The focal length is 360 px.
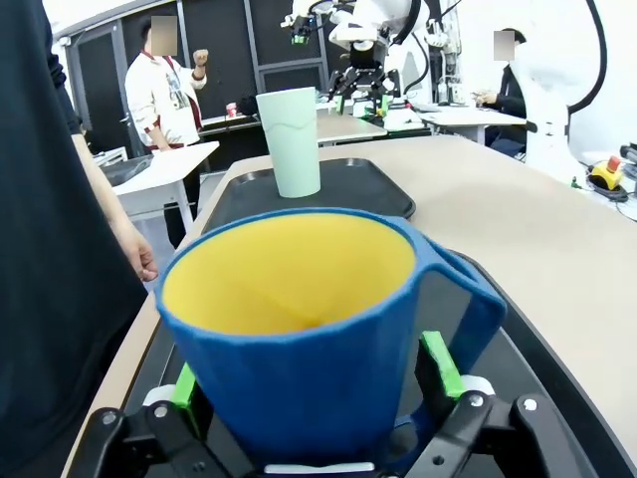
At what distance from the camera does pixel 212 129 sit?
3.789 m

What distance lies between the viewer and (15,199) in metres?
0.248

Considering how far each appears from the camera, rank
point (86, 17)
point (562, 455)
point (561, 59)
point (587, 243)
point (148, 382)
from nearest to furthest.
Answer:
1. point (562, 455)
2. point (148, 382)
3. point (587, 243)
4. point (561, 59)
5. point (86, 17)

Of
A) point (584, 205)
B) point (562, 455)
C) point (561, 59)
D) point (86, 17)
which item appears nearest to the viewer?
point (562, 455)

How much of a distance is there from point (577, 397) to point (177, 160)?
1169mm

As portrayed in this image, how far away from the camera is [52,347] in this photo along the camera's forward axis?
0.271m

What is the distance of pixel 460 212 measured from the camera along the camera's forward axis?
422mm

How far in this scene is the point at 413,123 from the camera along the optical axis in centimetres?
175.5

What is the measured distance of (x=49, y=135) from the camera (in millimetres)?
295

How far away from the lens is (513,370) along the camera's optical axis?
186 mm

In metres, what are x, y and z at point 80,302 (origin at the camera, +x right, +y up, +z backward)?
(-0.254, -0.061, -0.324)

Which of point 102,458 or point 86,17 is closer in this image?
point 102,458

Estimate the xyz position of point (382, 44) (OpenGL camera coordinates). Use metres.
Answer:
(0.136, 0.419, -0.667)

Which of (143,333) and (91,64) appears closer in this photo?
(143,333)

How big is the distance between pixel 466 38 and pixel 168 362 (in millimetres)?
4856

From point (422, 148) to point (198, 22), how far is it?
439.5 cm

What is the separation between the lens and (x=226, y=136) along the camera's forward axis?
4.105m

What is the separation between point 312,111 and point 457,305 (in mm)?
359

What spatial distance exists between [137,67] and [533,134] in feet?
6.568

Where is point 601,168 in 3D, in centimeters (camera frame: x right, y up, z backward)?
(80.7, 21.6, -78.1)

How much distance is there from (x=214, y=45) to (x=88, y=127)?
208.3 centimetres

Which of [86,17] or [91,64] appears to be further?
[91,64]

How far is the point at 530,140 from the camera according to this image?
0.753 m
